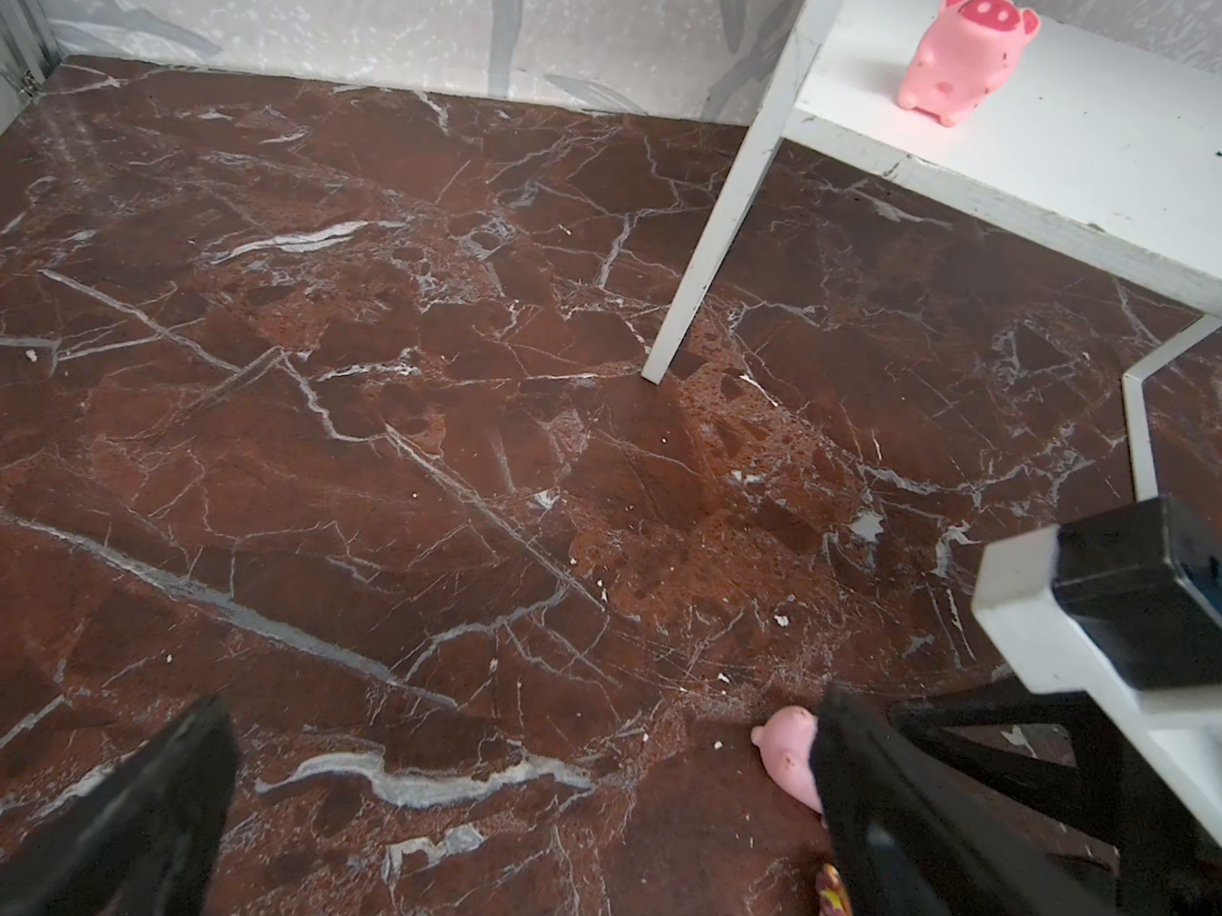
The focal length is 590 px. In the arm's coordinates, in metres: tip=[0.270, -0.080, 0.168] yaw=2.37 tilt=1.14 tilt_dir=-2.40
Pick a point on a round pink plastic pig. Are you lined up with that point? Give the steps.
Round pink plastic pig: pixel (785, 737)
Where the gripper would land if lowered straight down: (459, 828)
Offset right in the picture ≈ 0.128 m
Offset up in the picture ≈ 0.027 m
Picture right, in the arm's axes = (cos(yaw), sin(yaw)) = (cos(2.37), sin(2.37)) = (-0.717, 0.697)
Picture up, in the arm's axes = (-sin(yaw), cos(yaw)) = (-0.697, -0.717)
Move = offset right × picture right + offset up × picture up = 0.128 × (-0.717, 0.697) + 0.027 × (-0.697, -0.717) = (-0.111, 0.070) m
Goal = tip + move = (0.270, -0.080) + (-0.111, 0.070) = (0.159, -0.010) m
Length of the move = √((-0.111)² + 0.070²) = 0.131 m
Lined up (within 0.02 m)? 0.131 ≥ 0.02, so no
